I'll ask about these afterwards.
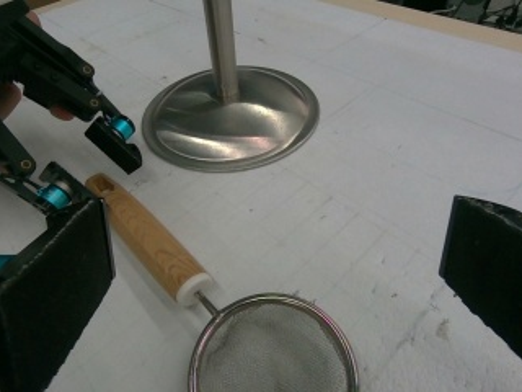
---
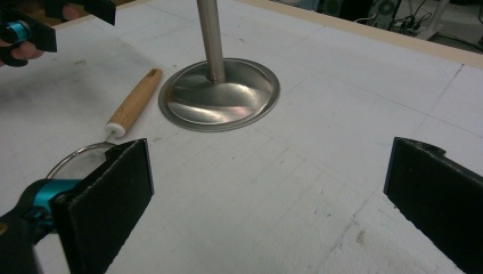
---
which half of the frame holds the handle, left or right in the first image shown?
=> left
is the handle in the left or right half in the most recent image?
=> left
